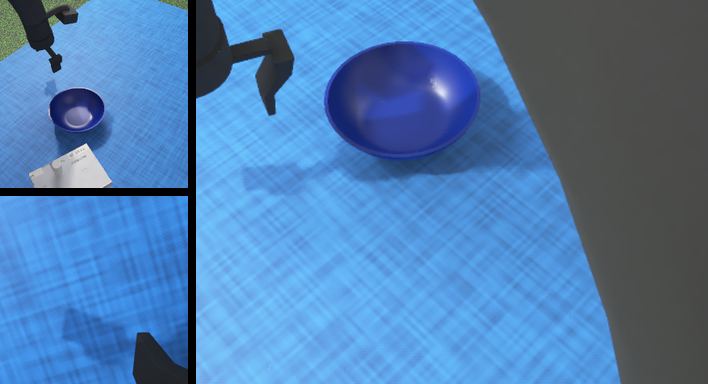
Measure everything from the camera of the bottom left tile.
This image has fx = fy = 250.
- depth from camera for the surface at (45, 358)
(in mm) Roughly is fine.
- Approx. 183 millimetres.
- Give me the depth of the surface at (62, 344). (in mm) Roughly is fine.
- Approx. 181 millimetres.
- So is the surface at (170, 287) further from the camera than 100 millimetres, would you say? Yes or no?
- Yes.
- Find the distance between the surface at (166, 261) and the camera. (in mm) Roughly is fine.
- Approx. 173 millimetres.
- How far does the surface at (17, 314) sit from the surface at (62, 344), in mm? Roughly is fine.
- Approx. 39 millimetres.
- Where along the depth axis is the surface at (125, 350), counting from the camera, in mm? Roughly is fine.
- Approx. 184 millimetres.
